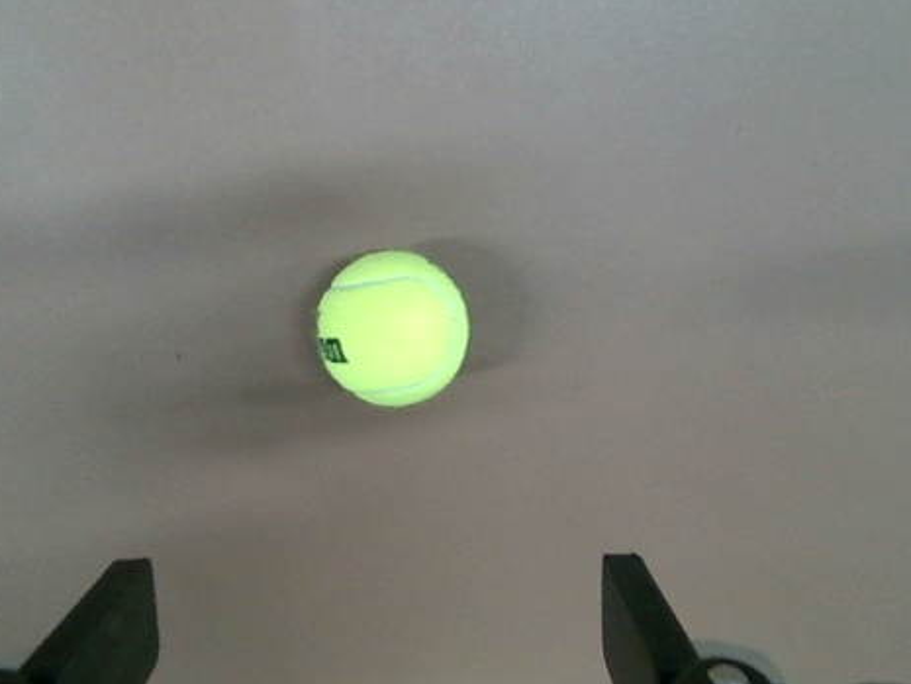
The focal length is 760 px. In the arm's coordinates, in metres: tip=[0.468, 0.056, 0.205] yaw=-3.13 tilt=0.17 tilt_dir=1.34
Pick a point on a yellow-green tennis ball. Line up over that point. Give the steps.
Yellow-green tennis ball: at (392, 316)
Going straight down, the gripper lands at: (413, 339)
Error right in the picture ~ -0.008 m
Error up in the picture ~ 0.009 m
Picture right, in the arm's axes = (cos(yaw), sin(yaw)) = (cos(-3.13), sin(-3.13)) = (-1.000, -0.012)
Picture up, in the arm's axes = (-sin(yaw), cos(yaw)) = (0.012, -1.000)
Move = error right * picture right + error up * picture up = -0.008 * (-1.000, -0.012) + 0.009 * (0.012, -1.000) = (0.008, -0.009) m
Goal = tip + move = (0.468, 0.056) + (0.008, -0.009) = (0.476, 0.047) m
Length of the move = sqrt(0.008**2 + (-0.009)**2) = 0.012 m
Lined up already (within 0.02 m)? 0.012 < 0.02, so yes
